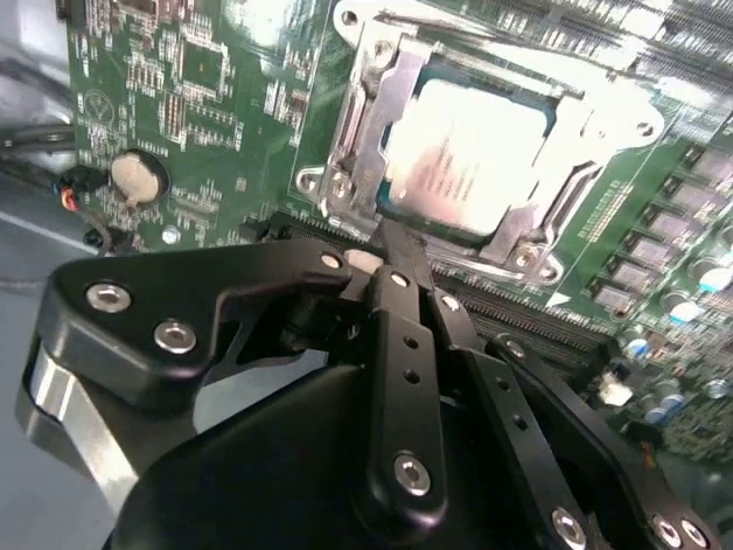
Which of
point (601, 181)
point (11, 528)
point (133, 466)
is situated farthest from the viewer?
point (601, 181)

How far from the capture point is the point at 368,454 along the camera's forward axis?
0.209ft

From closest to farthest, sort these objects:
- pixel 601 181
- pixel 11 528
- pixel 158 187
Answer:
pixel 11 528, pixel 601 181, pixel 158 187

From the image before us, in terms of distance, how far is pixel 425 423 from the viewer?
0.073 meters

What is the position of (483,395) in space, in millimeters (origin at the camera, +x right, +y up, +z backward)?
(23, -23, -89)

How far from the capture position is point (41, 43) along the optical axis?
180 mm

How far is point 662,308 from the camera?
0.557 ft

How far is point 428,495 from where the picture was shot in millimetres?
61

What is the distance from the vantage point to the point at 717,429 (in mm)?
195

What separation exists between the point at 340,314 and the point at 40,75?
0.177m

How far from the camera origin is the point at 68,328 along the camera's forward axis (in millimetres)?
64

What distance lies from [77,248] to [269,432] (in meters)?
0.181

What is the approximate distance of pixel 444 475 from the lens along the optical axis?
6.5 cm

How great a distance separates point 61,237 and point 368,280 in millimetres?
160

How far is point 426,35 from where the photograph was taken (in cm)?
13.4

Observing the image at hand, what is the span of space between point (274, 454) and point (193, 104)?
14.1 cm

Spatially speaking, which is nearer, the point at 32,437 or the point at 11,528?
the point at 32,437

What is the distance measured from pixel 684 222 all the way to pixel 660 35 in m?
0.056

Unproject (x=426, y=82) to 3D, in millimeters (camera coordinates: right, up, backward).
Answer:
(18, 58, -138)

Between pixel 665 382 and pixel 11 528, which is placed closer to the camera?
pixel 11 528

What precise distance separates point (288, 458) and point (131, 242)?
17.4cm

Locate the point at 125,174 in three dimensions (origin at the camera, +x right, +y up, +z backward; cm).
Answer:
(-9.5, 3.9, -18.0)

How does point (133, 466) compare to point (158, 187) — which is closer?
point (133, 466)
